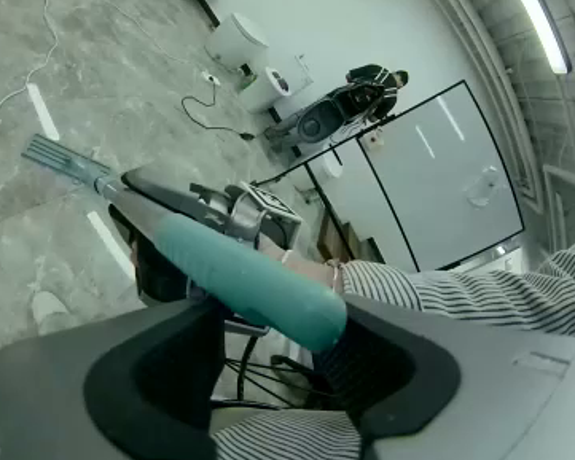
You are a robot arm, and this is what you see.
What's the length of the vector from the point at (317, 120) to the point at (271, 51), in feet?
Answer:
4 feet.
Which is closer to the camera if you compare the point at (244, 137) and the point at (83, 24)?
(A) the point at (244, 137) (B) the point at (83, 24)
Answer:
(B)
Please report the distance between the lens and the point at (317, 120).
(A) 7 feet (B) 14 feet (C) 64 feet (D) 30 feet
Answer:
(A)
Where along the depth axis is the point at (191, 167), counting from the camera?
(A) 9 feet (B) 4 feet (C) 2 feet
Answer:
(B)
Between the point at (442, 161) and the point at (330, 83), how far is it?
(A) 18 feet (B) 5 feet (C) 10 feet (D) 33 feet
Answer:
(B)
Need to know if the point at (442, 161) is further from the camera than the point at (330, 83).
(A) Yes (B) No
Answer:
(B)
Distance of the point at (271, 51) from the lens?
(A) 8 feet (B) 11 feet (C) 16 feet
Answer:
(A)
